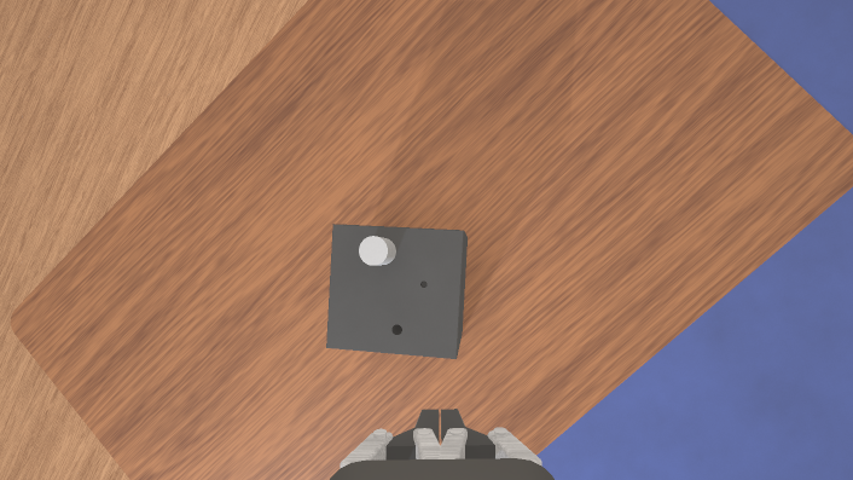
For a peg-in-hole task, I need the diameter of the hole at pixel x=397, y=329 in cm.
Around 0.6 cm.
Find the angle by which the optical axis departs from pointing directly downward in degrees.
Around 8 degrees.
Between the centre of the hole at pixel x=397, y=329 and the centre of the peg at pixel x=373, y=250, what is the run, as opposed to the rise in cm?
Around 4.8 cm.
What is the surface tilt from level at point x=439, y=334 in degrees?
Around 0 degrees.
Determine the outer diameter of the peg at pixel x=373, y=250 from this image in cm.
Around 1.6 cm.
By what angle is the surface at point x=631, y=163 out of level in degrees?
Around 0 degrees.
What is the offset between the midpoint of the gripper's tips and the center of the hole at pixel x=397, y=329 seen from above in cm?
Around 4.4 cm.
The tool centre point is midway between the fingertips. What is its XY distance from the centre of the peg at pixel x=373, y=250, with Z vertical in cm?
Around 8.6 cm.
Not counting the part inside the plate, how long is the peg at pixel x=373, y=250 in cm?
Around 2.1 cm.
